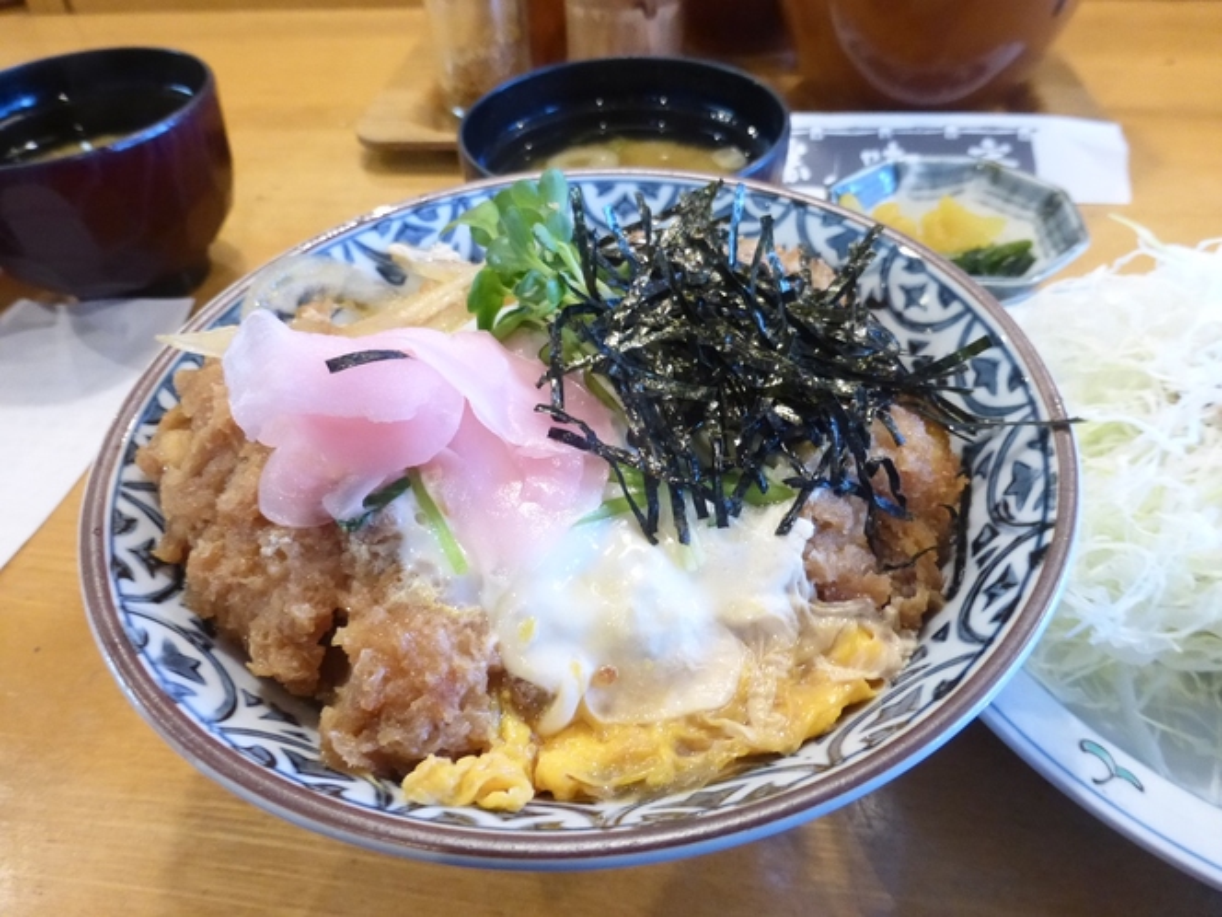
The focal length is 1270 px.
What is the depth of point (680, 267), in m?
0.26
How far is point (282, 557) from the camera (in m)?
0.23
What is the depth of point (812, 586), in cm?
23.7
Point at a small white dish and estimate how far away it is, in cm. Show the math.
Position in the image: (983, 199)
Endpoints: (856, 172), (1088, 245)
Span in the image = sqrt((1088 - 856)**2 + (245 - 172)**2) = 243 px
Actual span ~ 7.7 cm
Distance from the camera = focal length * actual span / span in the image = 1270 * 7.7 / 243 = 40.2 cm
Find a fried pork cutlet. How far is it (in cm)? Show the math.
Position in the image: (416, 636)
Endpoints: (188, 591), (939, 569)
Span in the image = sqrt((939 - 188)**2 + (591 - 569)**2) = 751 px
Actual span ~ 13.6 cm
Distance from the camera = focal length * actual span / span in the image = 1270 * 13.6 / 751 = 23.0 cm
